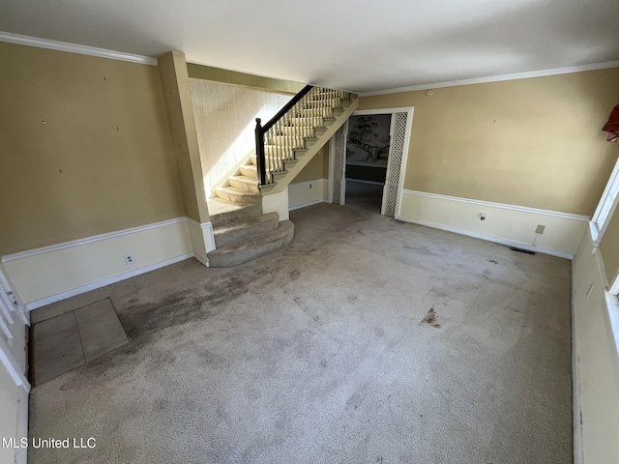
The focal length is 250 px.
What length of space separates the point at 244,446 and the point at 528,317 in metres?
2.61

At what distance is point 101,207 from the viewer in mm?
2641

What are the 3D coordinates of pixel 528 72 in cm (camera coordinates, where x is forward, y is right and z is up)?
(315, 281, 204)

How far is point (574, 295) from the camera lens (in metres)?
2.53

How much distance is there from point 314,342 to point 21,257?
2819 mm

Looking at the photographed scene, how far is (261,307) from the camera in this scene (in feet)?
8.07

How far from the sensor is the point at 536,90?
10.4ft

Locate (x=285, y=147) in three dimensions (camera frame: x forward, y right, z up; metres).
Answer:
(4.14, -0.40, 1.43)

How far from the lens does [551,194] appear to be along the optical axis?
3.34 meters

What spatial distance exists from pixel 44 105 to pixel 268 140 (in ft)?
8.26

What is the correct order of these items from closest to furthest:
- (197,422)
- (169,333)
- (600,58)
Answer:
(197,422)
(169,333)
(600,58)

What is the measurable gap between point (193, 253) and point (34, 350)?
1.73m

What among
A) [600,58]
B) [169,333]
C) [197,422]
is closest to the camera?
[197,422]

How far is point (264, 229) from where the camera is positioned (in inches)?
150

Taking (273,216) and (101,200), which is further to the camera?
(273,216)

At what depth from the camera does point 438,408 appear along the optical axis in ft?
5.04

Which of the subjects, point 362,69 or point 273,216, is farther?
point 273,216

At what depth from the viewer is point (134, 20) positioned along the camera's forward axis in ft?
5.74

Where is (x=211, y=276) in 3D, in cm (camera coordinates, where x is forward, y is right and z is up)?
(302, -120, -55)

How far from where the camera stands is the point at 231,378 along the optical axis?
1729 millimetres

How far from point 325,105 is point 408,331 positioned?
4.13m

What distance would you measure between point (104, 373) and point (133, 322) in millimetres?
540

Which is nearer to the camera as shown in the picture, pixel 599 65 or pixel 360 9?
pixel 360 9
